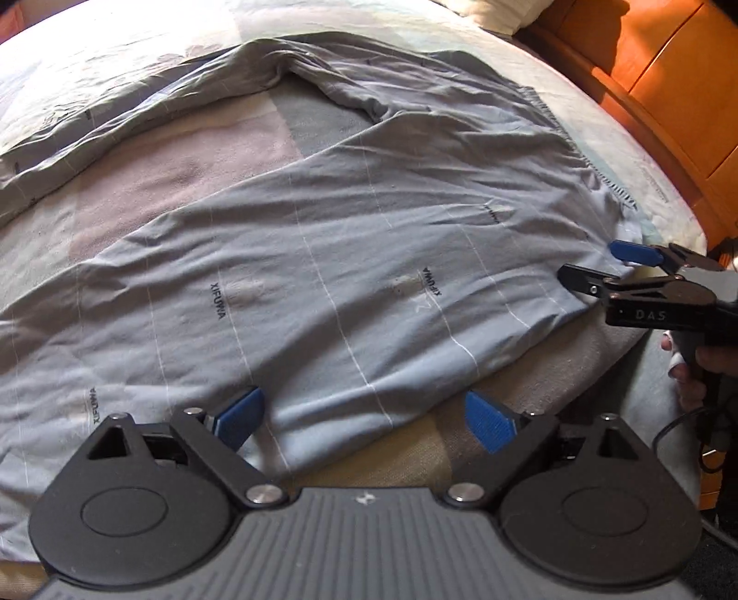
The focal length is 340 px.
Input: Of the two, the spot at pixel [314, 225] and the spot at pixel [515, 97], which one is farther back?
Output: the spot at pixel [515, 97]
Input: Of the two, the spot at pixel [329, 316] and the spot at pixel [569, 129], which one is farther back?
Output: the spot at pixel [569, 129]
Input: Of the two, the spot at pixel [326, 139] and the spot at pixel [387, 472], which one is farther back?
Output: the spot at pixel [326, 139]
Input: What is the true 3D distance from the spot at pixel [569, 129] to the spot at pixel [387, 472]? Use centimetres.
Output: approx. 50.2 cm
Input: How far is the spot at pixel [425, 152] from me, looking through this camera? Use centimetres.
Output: approx. 24.0 cm
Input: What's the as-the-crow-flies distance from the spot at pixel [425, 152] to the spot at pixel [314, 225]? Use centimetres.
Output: approx. 11.2 cm
